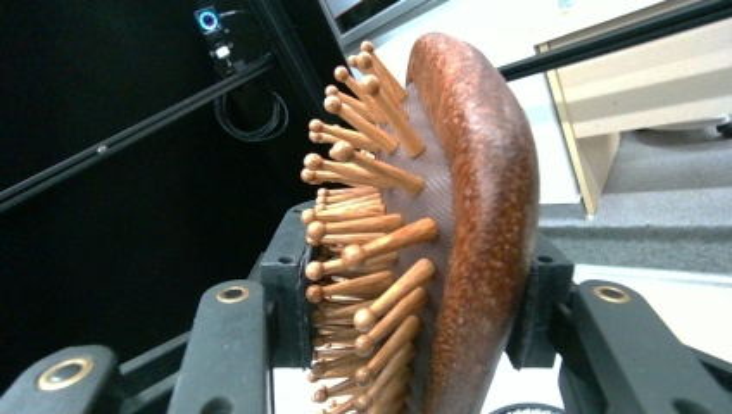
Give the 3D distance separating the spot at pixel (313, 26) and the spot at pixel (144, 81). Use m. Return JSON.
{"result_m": 0.59}

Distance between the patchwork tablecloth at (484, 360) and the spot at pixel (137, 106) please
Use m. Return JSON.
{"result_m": null}

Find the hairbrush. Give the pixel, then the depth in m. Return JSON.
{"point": [466, 225], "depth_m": 0.07}

